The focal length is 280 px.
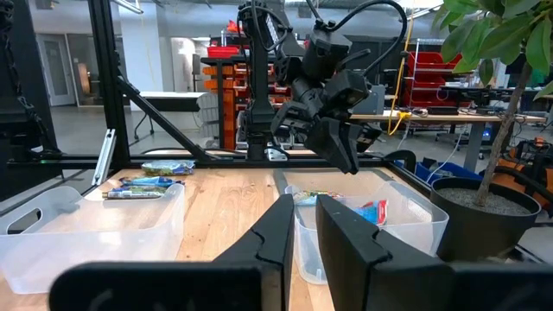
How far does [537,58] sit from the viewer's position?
248mm

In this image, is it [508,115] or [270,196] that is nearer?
[508,115]

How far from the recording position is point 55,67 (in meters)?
4.154

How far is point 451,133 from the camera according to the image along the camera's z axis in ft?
13.967

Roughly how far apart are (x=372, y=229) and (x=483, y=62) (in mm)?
332

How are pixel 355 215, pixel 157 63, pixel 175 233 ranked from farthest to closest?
pixel 157 63, pixel 175 233, pixel 355 215

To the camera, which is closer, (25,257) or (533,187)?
(25,257)

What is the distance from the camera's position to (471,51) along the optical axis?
0.279 meters

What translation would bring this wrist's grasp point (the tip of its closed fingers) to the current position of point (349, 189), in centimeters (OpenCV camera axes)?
(15.4, 5.6, 52.5)

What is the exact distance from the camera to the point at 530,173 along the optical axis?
7.684 ft

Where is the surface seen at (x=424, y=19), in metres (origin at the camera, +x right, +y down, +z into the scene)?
(2.048, -1.905, 3.846)

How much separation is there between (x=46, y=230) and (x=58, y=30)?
16.702 feet

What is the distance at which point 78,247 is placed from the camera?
11.99 inches

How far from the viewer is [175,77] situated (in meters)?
4.732

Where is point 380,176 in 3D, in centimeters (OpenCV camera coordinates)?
(26.7, 5.2, 72.1)

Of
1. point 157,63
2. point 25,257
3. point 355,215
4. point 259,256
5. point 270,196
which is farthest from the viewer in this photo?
point 157,63

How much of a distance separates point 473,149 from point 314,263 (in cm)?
314.0

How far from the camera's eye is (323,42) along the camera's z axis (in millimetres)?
408

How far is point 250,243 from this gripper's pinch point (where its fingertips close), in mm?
45

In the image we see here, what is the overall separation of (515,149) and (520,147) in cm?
4.1

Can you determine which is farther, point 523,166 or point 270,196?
point 523,166

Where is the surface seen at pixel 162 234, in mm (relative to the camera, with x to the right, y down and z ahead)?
(-136, 92, 330)

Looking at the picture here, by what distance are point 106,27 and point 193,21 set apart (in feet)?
14.703

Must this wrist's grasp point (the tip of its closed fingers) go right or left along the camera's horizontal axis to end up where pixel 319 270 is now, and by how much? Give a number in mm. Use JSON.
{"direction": "right", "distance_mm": 44}

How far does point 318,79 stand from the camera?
455 mm

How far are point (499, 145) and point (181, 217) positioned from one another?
441mm

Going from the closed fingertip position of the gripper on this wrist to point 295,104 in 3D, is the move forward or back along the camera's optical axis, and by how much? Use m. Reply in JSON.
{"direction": "forward", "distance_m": 0.279}
